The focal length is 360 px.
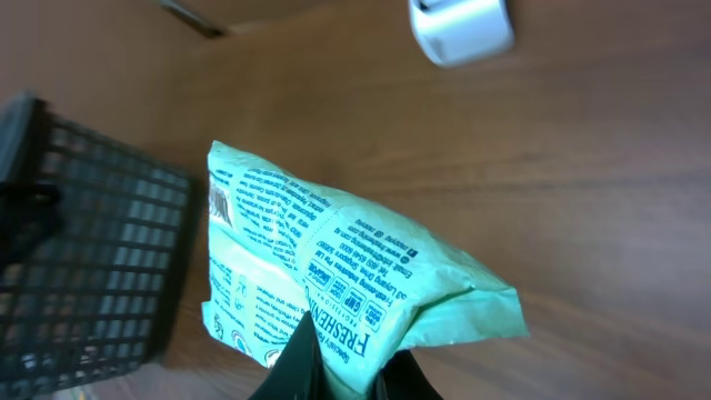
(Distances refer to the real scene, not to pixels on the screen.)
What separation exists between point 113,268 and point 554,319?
0.582m

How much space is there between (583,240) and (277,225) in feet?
0.912

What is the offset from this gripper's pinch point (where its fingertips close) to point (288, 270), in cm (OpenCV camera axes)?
(-1.8, -1.5, 0.6)

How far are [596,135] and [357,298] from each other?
0.311 meters

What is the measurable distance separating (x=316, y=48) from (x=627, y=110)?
17.19 inches

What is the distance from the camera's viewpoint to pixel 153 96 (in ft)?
3.020

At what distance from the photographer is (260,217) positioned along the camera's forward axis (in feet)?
0.349

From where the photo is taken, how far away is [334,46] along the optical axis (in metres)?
0.548

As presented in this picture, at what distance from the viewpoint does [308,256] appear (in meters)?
0.088

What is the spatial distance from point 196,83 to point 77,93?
26.0cm

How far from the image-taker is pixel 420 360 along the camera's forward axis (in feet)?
1.122

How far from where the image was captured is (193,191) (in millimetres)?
643

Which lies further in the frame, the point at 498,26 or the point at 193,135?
the point at 193,135

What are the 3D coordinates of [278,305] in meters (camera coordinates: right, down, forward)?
(-0.022, 0.031, 0.106)

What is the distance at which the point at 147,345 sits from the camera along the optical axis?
1.927 feet

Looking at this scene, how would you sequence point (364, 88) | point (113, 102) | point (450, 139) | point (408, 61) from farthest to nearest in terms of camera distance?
point (113, 102) → point (364, 88) → point (408, 61) → point (450, 139)

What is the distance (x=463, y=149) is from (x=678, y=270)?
7.65 inches

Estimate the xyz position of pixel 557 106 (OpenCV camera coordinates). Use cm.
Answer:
(18.6, -8.4, 32.5)

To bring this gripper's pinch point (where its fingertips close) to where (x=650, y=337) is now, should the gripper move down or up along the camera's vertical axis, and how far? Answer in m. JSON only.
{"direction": "down", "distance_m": 0.061}

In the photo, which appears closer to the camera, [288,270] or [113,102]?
[288,270]

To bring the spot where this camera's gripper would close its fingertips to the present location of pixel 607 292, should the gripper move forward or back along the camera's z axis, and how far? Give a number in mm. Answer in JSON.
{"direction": "forward", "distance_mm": 173}

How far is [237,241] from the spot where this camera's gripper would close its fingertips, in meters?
0.049

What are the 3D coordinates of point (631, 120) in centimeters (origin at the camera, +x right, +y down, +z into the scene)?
(22.4, -6.3, 28.7)

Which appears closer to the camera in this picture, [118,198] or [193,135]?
[118,198]

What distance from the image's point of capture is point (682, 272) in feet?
0.803

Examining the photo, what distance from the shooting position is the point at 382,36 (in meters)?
0.490

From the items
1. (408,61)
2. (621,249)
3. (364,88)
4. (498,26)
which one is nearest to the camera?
(621,249)
